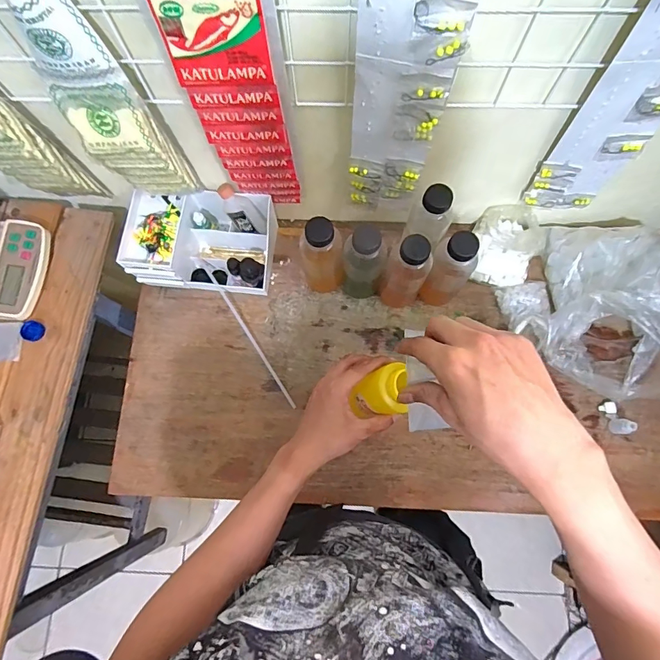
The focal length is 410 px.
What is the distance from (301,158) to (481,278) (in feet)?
1.18

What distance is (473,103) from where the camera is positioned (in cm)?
49.0

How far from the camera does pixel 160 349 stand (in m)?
0.71

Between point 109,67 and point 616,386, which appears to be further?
point 616,386

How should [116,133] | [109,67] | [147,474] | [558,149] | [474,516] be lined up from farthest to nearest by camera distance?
[474,516] → [147,474] → [558,149] → [116,133] → [109,67]

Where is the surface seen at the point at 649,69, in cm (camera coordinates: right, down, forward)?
(31.5, -25.7, 40.7)

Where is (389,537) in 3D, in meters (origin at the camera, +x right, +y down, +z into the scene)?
(0.064, 0.223, 0.445)

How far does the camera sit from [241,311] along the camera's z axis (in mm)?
730

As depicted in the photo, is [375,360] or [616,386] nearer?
[375,360]

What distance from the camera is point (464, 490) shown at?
642mm

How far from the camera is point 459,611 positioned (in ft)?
1.01

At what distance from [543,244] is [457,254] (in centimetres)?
23.8

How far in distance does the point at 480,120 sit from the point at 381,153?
12.6cm

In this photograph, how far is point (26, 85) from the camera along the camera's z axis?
509 mm

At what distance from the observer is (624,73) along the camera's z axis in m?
0.42

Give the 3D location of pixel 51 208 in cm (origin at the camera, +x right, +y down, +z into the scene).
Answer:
(-47.0, -20.4, 69.7)

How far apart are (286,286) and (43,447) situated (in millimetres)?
445

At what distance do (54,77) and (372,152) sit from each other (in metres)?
0.37

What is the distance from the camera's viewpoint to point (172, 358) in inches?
28.12

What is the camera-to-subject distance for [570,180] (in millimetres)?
593

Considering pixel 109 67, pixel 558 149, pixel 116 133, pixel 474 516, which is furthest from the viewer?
pixel 474 516

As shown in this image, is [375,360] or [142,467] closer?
[375,360]

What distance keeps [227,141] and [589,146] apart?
1.507ft
